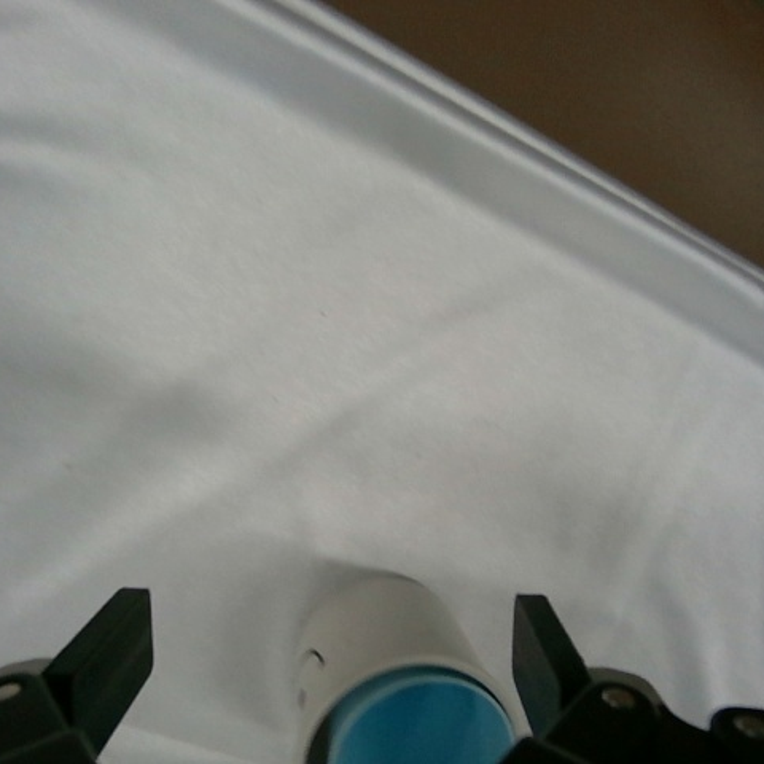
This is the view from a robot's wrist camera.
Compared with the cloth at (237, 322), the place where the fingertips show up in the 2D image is lower.
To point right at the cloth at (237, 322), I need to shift 2.1 in left and 3.2 in up.
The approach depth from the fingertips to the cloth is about 5.5 in.
